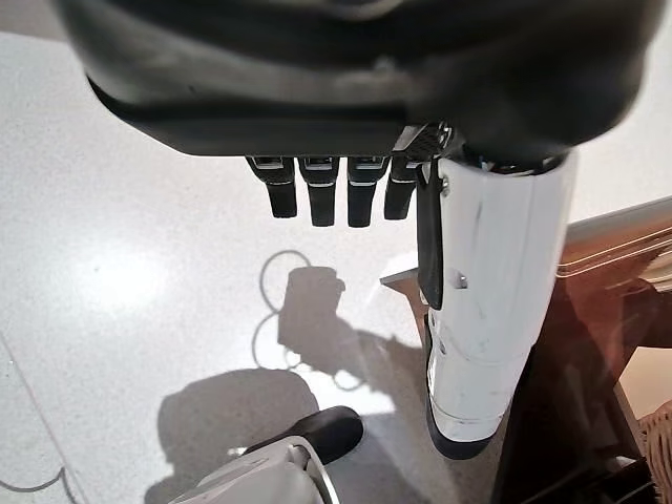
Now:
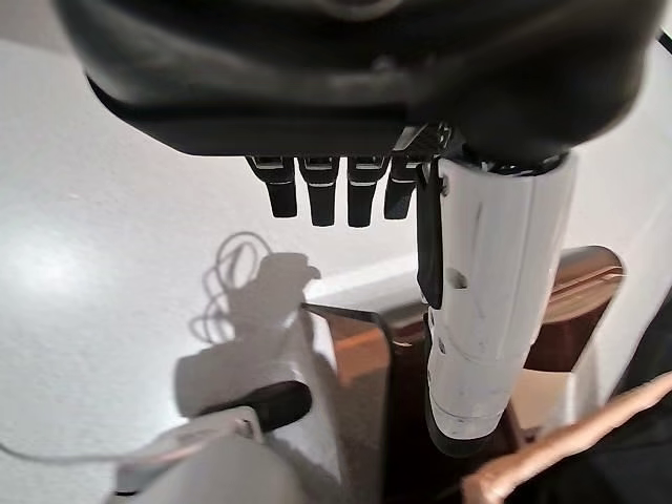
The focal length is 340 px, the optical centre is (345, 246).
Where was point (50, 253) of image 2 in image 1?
[146, 233]
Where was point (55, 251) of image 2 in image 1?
[150, 231]
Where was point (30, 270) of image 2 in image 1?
[130, 249]
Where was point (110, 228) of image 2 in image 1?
[197, 209]
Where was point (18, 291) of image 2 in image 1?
[119, 268]
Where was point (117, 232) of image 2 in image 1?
[203, 213]
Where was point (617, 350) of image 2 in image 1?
out of view
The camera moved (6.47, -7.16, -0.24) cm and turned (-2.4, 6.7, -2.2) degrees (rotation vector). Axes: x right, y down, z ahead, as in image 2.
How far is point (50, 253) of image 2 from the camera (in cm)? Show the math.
In image 1: (146, 233)
Lens distortion: small
Corrected for the turn = (146, 233) rotated by (2.4, -6.7, 2.2) degrees = (89, 208)
Parallax in y = 208 - 253 = -45 px
Pixels from centre = 208 - 246 = -38 px
Depth = (focal length × move down - pixels from centre × move ahead) / parallax = (340 × (-7.16) - (-38) × (-0.24)) / (-45) = (-2434.4 - 9.12) / (-45) = -2443.52 / (-45) = 54.3 cm
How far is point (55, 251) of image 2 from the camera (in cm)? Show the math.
In image 1: (150, 231)
Lens distortion: small
Corrected for the turn = (150, 231) rotated by (2.4, -6.7, 2.2) degrees = (93, 206)
Parallax in y = 206 - 251 = -45 px
Pixels from centre = 206 - 246 = -40 px
Depth = (focal length × move down - pixels from centre × move ahead) / parallax = (340 × (-7.16) - (-40) × (-0.24)) / (-45) = (-2434.4 - 9.6) / (-45) = -2444 / (-45) = 54.3 cm
